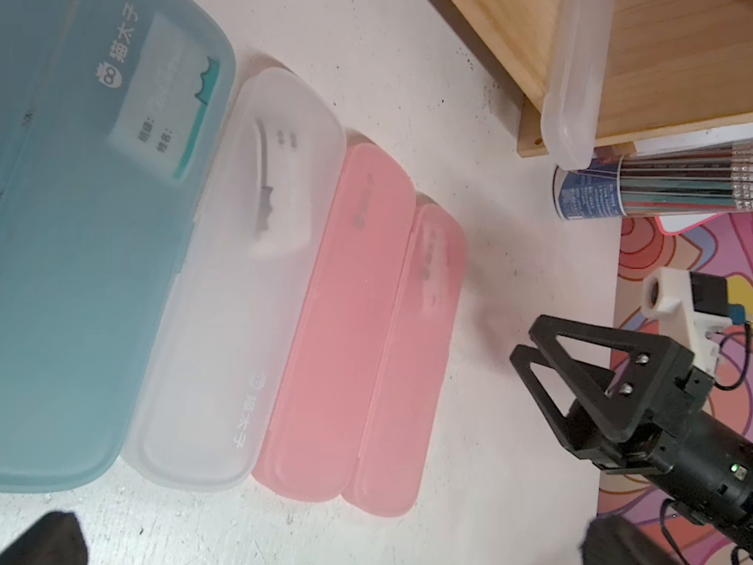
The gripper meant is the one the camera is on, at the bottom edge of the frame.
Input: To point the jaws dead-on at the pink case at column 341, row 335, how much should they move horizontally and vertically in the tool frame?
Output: 0.4 cm left; 9.7 cm down.
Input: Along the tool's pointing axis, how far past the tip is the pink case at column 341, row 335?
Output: ~20.5 cm.
